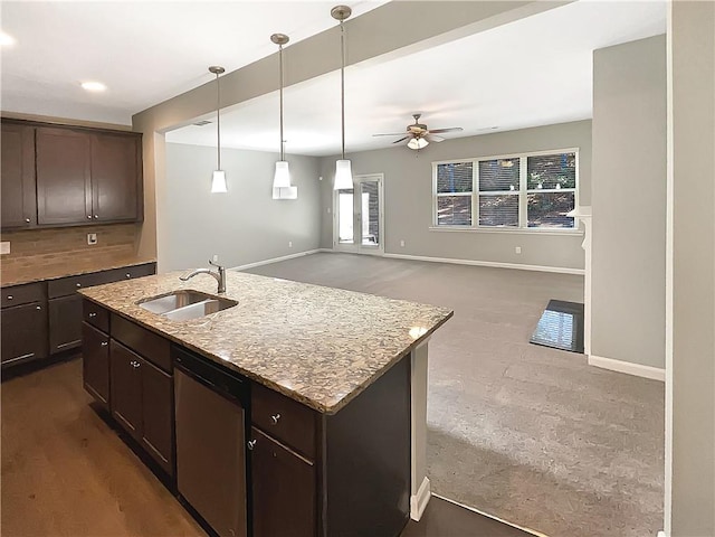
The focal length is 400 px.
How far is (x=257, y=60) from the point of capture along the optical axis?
9.78 ft

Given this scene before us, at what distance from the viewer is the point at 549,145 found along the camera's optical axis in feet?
23.9

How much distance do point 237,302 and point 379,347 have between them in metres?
1.14

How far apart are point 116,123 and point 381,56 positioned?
3.70 metres

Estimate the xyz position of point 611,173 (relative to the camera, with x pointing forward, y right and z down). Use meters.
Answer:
(3.25, 2.06, -0.77)

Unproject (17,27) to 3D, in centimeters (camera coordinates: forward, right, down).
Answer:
(238, -202, -143)

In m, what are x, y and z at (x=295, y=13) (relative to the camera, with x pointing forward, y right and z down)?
(2.30, -0.36, -1.46)

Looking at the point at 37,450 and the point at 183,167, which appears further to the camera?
the point at 183,167

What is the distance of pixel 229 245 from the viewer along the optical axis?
8219 mm

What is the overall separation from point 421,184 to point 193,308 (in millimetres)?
7196

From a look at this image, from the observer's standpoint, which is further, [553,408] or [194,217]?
[194,217]

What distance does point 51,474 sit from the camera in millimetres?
2158

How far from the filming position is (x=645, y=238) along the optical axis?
3145 millimetres

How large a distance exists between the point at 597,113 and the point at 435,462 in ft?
9.85

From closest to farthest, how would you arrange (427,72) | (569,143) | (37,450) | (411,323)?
1. (411,323)
2. (37,450)
3. (427,72)
4. (569,143)

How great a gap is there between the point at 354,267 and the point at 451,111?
373cm

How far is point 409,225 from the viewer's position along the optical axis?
9.30 m

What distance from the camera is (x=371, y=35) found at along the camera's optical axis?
2320 mm

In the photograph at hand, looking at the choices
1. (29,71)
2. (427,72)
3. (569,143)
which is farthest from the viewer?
(569,143)

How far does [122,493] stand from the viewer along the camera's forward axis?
201 cm

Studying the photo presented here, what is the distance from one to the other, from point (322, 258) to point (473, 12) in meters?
7.73

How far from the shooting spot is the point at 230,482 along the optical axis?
1.55 metres

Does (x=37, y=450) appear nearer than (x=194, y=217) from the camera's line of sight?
Yes
